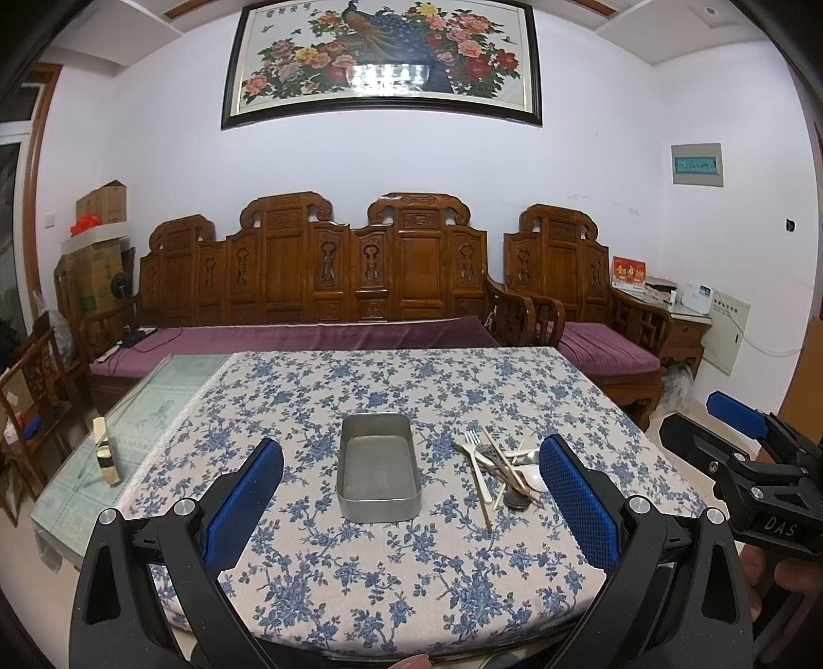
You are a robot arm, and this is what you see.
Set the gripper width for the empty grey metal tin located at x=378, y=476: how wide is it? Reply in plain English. Something like 0.138 meters.
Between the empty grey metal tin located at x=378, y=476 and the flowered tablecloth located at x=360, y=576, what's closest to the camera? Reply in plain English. Looks like the flowered tablecloth.
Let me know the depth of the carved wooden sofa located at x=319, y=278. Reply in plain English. The depth is 1.534 meters.
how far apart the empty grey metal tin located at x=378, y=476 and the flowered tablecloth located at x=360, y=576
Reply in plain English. Looks like 0.191 meters.
